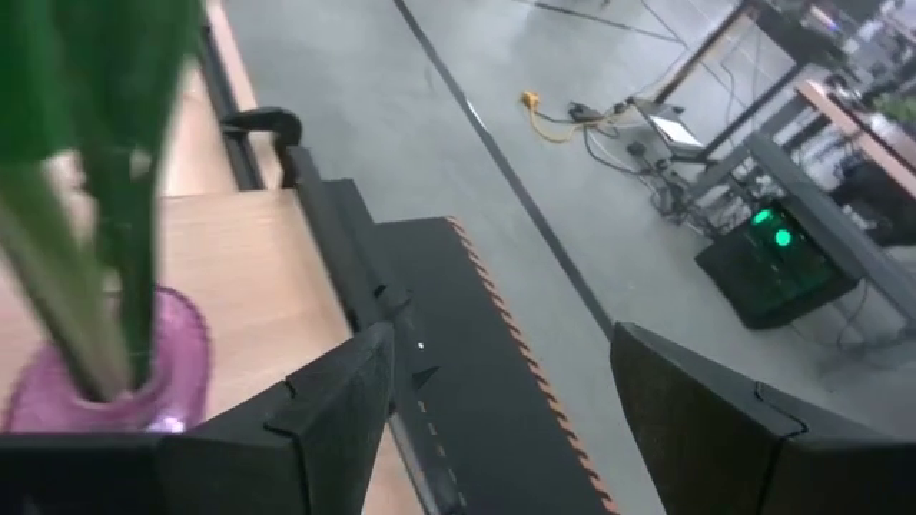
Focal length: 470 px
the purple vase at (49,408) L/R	left
